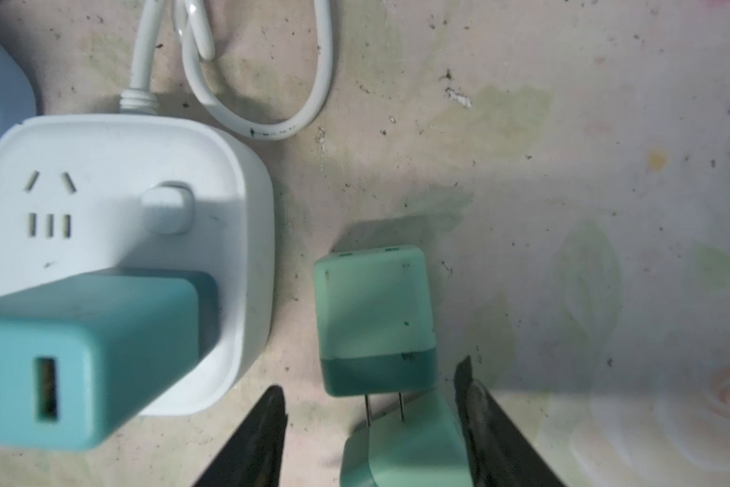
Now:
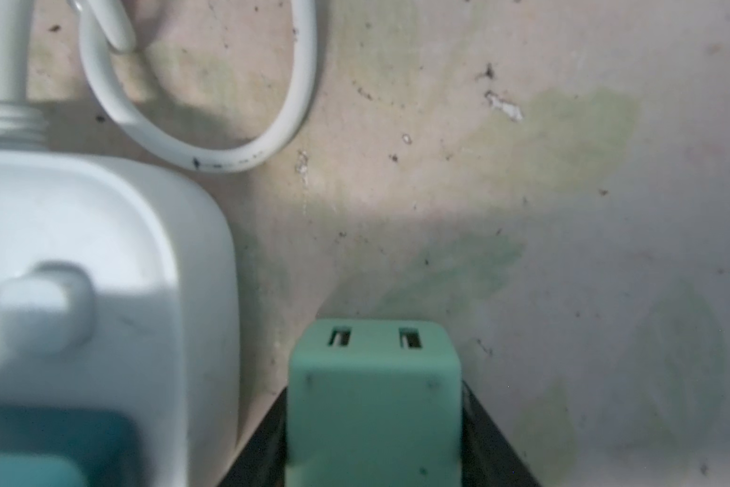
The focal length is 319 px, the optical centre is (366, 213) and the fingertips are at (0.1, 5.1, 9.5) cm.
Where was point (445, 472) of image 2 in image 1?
[420, 323]
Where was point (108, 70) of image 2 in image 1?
[198, 71]
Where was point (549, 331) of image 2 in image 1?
[493, 256]
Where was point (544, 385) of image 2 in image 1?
[490, 296]
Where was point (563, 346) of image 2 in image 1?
[503, 267]
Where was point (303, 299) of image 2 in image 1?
[319, 231]
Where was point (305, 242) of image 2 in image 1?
[322, 190]
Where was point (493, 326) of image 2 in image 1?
[453, 252]
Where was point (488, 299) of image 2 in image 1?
[449, 232]
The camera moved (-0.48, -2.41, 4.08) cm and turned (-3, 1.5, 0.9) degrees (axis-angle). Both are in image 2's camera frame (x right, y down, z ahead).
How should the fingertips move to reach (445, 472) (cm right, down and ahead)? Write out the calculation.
Match in image 1: (420, 323)
Lens distortion: small
With the camera's turn undone = (420, 323) rotated by (3, -1.5, -0.9) degrees = (412, 303)
Shift in y = 303 − 472 = -169 px
Pixels from centre = 303 − 213 = 90 px
Depth = (focal length × move down − pixels from centre × move ahead) / shift = (319 × (-2.41) − 90 × 4.08) / (-169) = (-768.79 − 367.2) / (-169) = -1135.99 / (-169) = 6.7 cm
Right of the camera ≈ 1.7 cm
Down from the camera ≈ 5.1 cm
Offset = (right, down, depth) − fingertips = (1.7, 5.1, 6.7) − (0.1, 5.1, 9.5) = (1.6, 0.0, -2.8) cm
Is that point where the fingertips would close? maybe
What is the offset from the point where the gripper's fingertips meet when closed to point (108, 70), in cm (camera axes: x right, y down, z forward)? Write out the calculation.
Match in image 1: (198, 71)
Lens distortion: small
With the camera's turn undone = (198, 71) rotated by (3, -1.5, -0.9) degrees = (180, 51)
Shift in x = 180 − 108 = 72 px
Pixels from centre = 180 − 366 = -186 px
Depth = (focal length × move right − pixels from centre × move ahead) / shift = (319 × (-0.48) − (-186) × 4.08) / 72 = (-153.12 − (-758.88)) / 72 = 605.76 / 72 = 8.4 cm
Right of the camera ≈ -6.9 cm
Down from the camera ≈ -3.6 cm
Offset = (right, down, depth) − fingertips = (-6.9, -3.6, 8.4) − (0.1, 5.1, 9.5) = (-7.0, -8.7, -1.1) cm
Is that point where the fingertips would close? no
